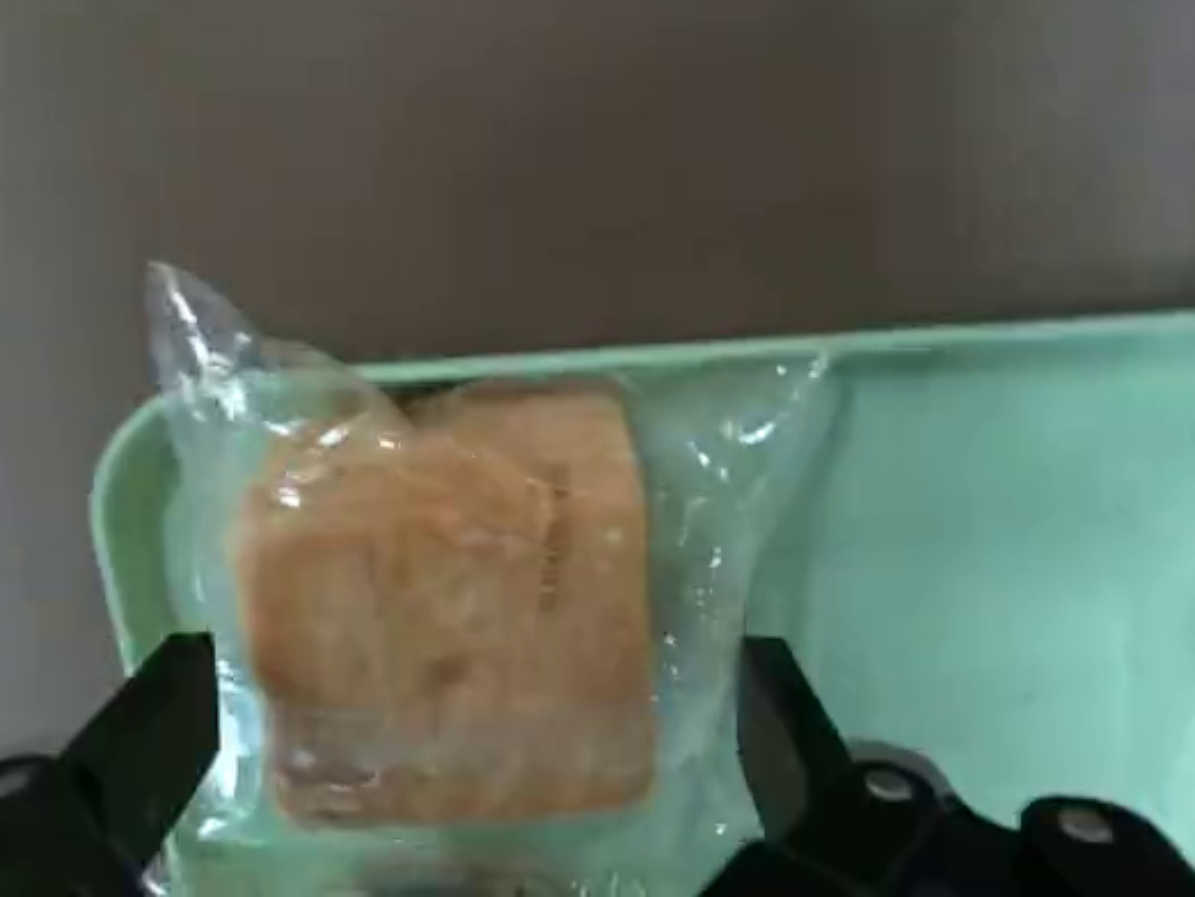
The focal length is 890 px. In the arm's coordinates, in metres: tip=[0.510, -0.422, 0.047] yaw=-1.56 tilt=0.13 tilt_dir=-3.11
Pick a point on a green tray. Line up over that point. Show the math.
Green tray: at (1008, 582)
Going straight down, the gripper lands at: (483, 648)
Gap right in the image ≈ 0.118 m
Gap up in the image ≈ -0.013 m (as if seen from straight overhead; perspective puts the point's pixel above the landing spot)
Image right, in the arm's axes = (cos(yaw), sin(yaw)) = (cos(-1.56), sin(-1.56)) = (0.011, -1.000)
Image up, in the arm's axes = (-sin(yaw), cos(yaw)) = (1.000, 0.011)
Move = gap right × image right + gap up × image up = 0.118 × (0.011, -1.000) + (-0.013) × (1.000, 0.011) = (-0.012, -0.118) m
Target = tip + move = (0.510, -0.422) + (-0.012, -0.118) = (0.498, -0.540) m
Distance to move = √((-0.012)² + (-0.118)²) = 0.119 m
Lined up before the move (within 0.02 m)? 0.119 ≥ 0.02, so no
